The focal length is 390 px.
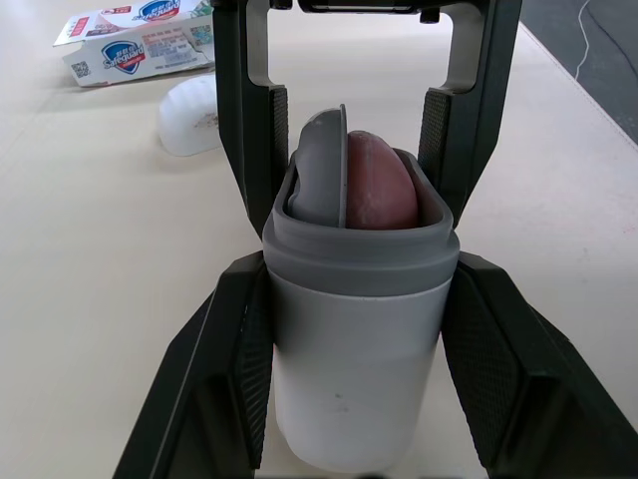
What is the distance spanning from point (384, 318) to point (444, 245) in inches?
0.73

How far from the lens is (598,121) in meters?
0.246

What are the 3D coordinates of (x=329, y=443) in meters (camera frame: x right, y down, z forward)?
(0.001, 0.051, 0.098)

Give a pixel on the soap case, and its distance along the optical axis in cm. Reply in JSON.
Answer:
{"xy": [354, 379], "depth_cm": 8.5}

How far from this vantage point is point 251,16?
0.099 m

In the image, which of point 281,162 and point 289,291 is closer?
point 289,291

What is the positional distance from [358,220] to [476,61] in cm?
5.0

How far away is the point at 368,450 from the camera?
99 millimetres

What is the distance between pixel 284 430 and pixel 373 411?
0.031 m

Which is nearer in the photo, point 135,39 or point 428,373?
point 428,373

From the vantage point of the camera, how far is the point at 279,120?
0.356 ft

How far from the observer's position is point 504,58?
0.092 metres

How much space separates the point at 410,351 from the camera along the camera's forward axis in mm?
83

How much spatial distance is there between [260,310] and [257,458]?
2.8 centimetres

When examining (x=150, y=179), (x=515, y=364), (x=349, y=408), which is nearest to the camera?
(x=515, y=364)

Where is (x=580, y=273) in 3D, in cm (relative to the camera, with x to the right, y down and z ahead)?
(10.9, 1.4, 16.6)

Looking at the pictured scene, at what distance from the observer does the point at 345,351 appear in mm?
80

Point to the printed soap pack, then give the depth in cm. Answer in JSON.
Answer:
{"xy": [131, 41], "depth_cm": 29.4}

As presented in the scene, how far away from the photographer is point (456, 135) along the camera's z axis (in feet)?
0.318
